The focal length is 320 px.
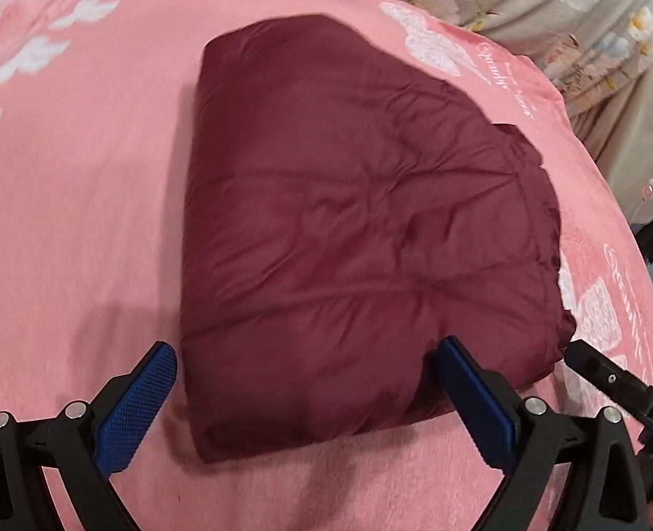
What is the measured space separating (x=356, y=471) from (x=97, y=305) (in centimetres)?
15.8

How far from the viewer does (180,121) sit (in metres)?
0.208

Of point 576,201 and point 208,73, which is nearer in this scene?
point 208,73

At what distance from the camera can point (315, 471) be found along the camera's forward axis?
134mm

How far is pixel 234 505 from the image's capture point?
11.4 cm

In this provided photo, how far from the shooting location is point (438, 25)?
547 millimetres

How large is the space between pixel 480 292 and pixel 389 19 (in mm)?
591

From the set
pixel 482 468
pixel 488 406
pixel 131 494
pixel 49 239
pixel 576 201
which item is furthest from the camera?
pixel 576 201

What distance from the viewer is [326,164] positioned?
13.6 cm

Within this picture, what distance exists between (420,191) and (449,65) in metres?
0.462

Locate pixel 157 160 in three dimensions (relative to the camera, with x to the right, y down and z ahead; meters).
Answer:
(-0.113, -0.070, 0.184)

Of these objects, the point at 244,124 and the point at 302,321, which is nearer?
the point at 302,321

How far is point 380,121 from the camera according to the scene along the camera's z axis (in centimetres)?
15.5

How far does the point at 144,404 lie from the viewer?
0.081 metres

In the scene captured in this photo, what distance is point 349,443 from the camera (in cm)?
14.6

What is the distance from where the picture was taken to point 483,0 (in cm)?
48.5

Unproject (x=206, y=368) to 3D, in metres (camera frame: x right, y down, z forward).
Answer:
(-0.040, 0.035, 0.099)

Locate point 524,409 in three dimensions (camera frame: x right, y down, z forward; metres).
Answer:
(0.053, 0.039, 0.067)

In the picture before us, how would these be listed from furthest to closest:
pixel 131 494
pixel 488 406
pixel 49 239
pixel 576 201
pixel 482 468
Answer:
pixel 576 201 → pixel 482 468 → pixel 49 239 → pixel 131 494 → pixel 488 406

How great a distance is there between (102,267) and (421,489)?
217 mm

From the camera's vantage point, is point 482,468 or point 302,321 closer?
point 302,321

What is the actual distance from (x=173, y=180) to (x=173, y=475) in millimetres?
170

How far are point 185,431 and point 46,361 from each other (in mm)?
80
